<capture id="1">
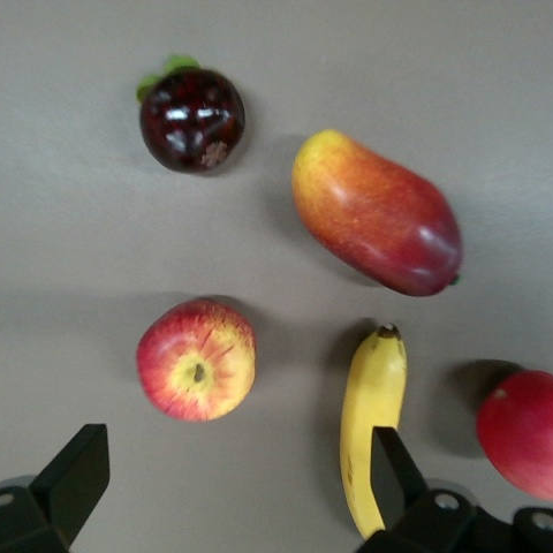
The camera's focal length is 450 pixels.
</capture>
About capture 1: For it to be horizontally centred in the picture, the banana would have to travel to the left.
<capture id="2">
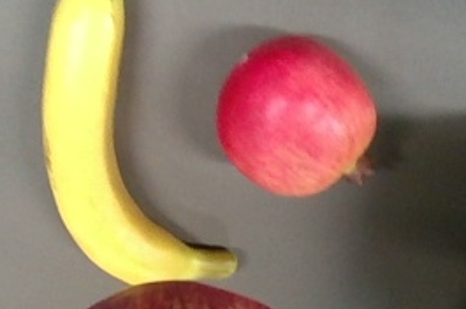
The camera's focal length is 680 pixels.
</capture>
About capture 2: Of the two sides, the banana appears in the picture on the left.
